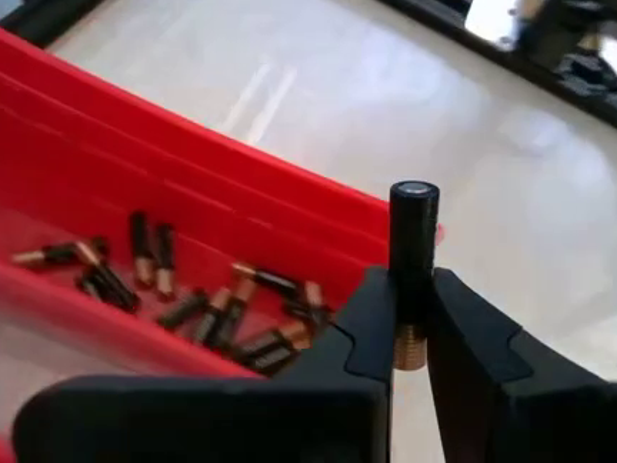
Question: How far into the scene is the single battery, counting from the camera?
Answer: 0.095 m

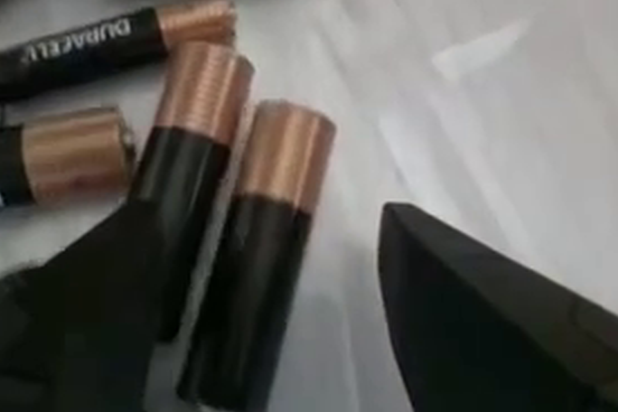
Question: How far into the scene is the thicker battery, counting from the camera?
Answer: 0.110 m

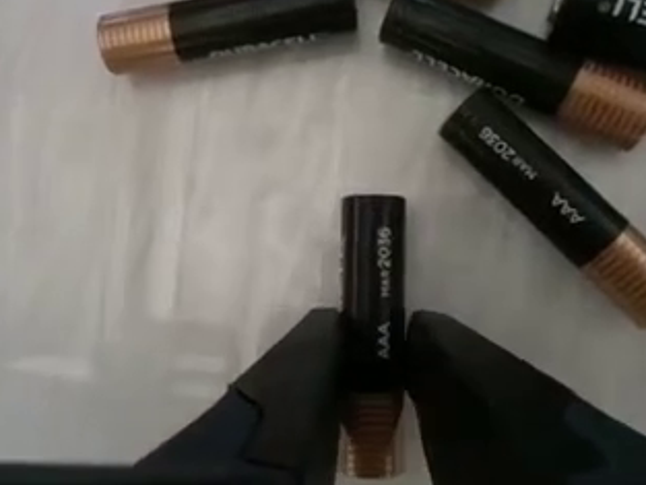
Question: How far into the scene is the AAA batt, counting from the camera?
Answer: 0.088 m

